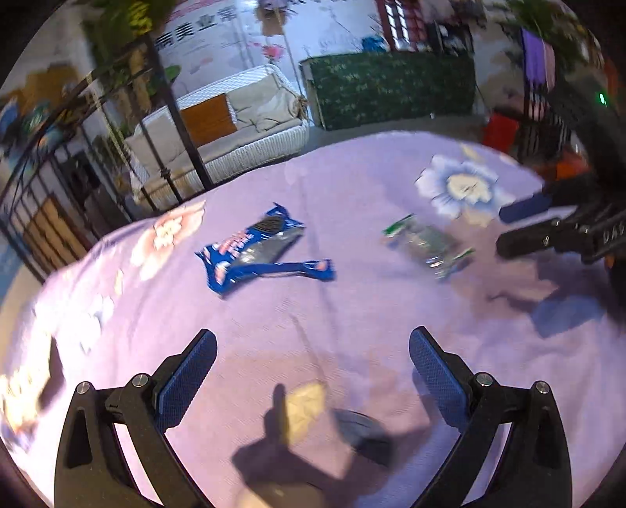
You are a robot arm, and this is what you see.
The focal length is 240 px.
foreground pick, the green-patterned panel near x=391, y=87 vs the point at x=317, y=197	The point at x=317, y=197.
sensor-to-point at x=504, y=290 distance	6.4 in.
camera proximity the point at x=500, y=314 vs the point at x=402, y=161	The point at x=500, y=314.
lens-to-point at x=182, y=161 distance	49.2 in.
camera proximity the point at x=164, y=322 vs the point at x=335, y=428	The point at x=335, y=428.
